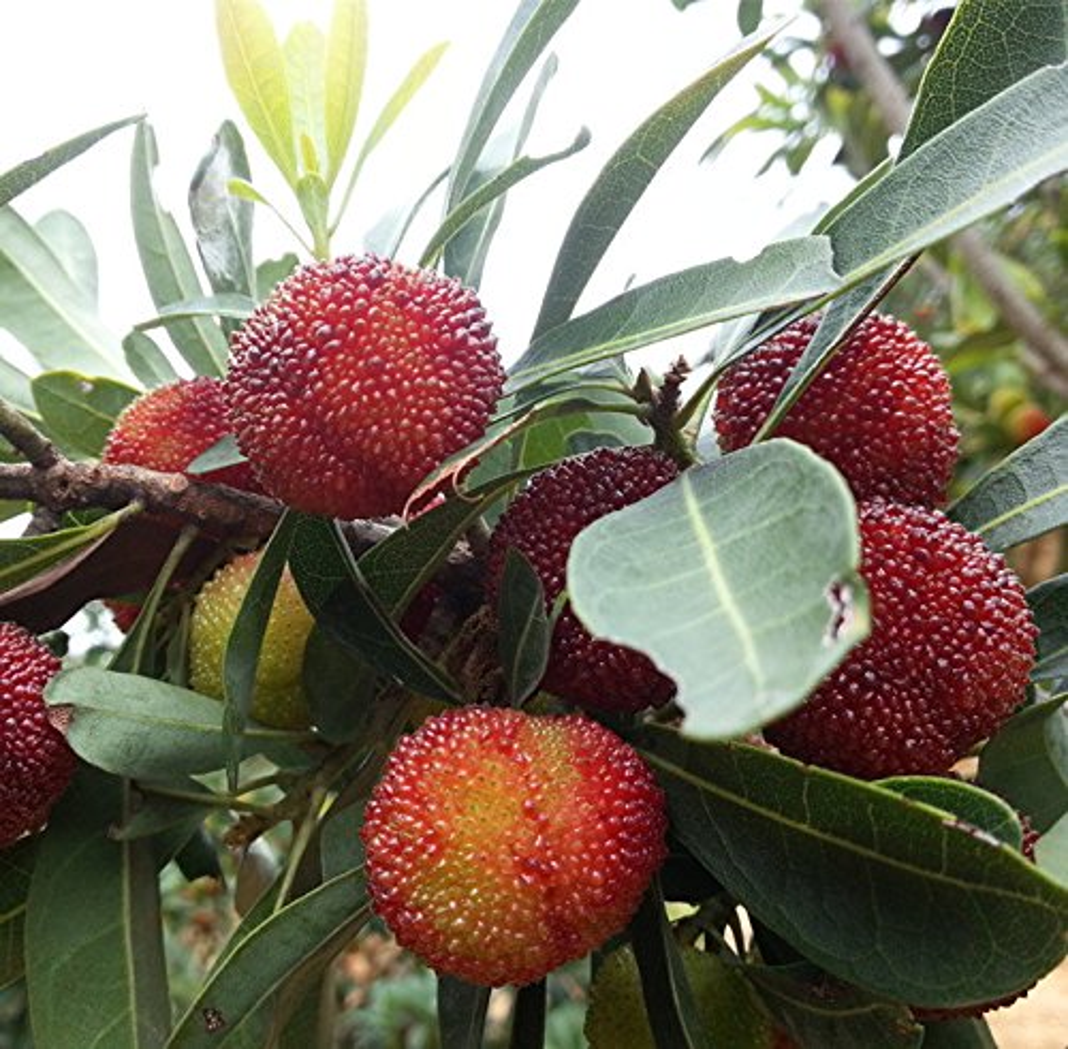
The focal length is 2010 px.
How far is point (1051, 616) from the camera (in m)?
0.216
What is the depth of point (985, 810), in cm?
16.9
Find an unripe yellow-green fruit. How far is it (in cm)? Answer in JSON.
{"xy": [274, 650], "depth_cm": 22.2}
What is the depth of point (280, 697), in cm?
22.4
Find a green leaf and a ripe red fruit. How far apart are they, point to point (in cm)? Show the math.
Green leaf: pixel (682, 306), depth ≈ 18.9 cm
Ripe red fruit: pixel (511, 842), depth ≈ 18.0 cm
Offset in the image plane ≈ 5.2 cm
Depth offset = 18.9 − 18.0 = 0.9 cm
Total distance = √(offset in the image plane² + depth offset²) = √(5.2² + 0.9²) = 5.3 cm
